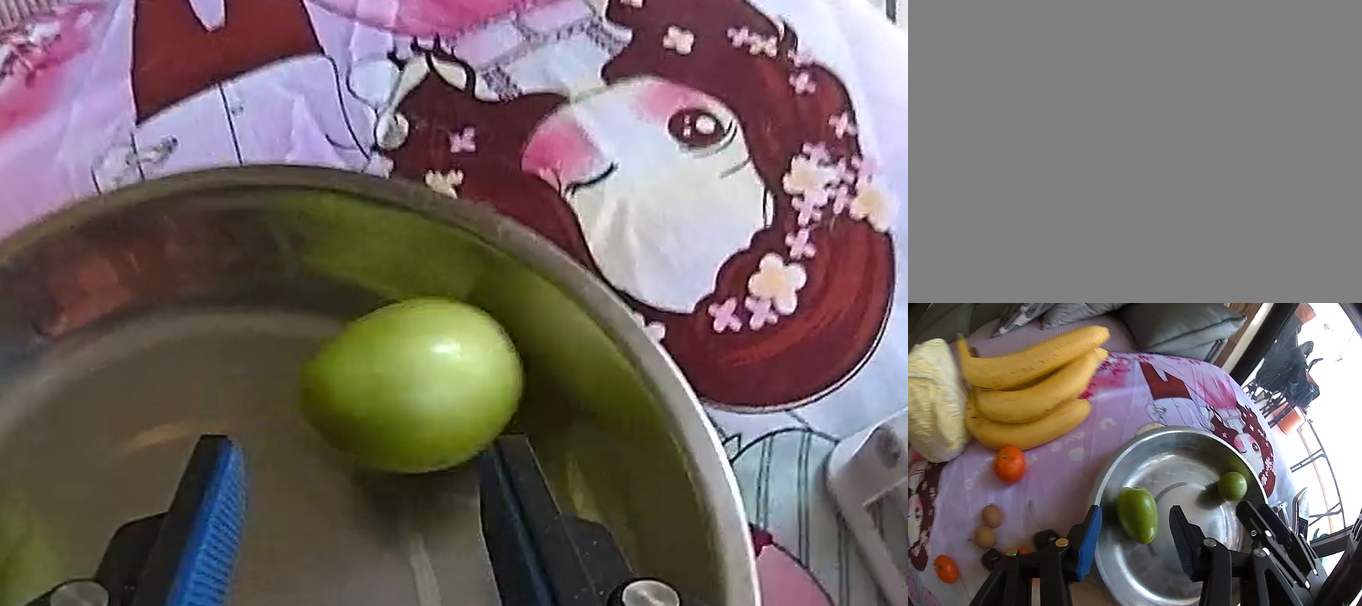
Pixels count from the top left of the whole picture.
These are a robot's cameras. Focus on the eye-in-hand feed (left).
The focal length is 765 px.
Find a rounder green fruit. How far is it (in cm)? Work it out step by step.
Pixel: (414, 386)
Edge pixels: (346, 456), (488, 313)
Span in the image = sqrt((488 - 346)^2 + (456 - 313)^2) = 202 px
Real span ≈ 4.4 cm
Depth = focal length * real span / span in the image = 765 * 4.4 / 202 = 16.7 cm
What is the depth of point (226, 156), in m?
0.265
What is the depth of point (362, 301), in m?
0.201
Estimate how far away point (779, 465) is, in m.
0.157
